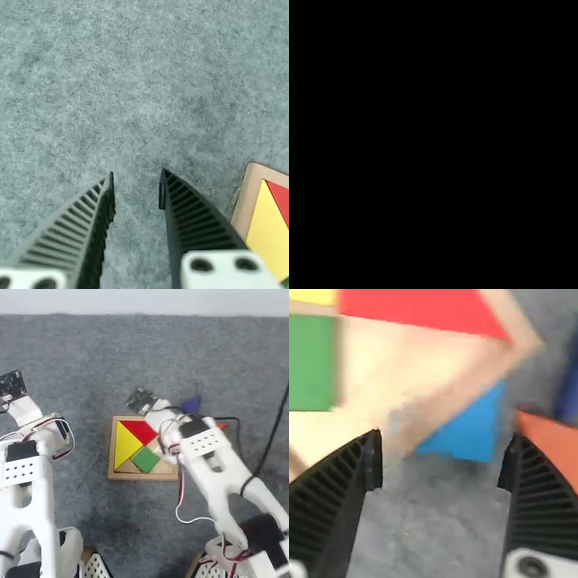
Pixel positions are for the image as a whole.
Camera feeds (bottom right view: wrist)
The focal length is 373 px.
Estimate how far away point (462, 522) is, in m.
0.172
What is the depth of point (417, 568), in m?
0.172
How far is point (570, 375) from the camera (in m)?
0.164
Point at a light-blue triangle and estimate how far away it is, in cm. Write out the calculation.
Pixel: (466, 428)
Edge pixels: (457, 414), (492, 458)
Size in pixels = sqrt((492 - 457)^2 + (458 - 414)^2) = 56 px
Physical size: about 2.4 cm
Depth = focal length * physical size / size in pixels = 373 * 2.4 / 56 = 16.0 cm
